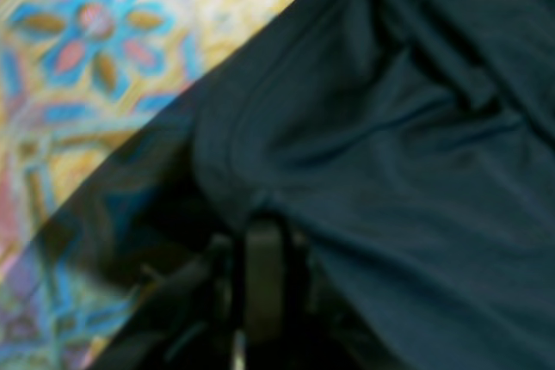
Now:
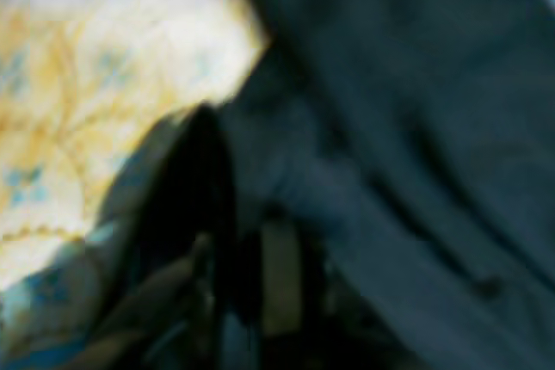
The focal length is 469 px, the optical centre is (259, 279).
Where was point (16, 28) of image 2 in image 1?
out of view
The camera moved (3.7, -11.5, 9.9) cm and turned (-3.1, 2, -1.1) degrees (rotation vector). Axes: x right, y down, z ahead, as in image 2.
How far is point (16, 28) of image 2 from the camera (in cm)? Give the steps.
Match in image 1: out of view, so can't triangulate
Depth by eye ~ 12.4 cm
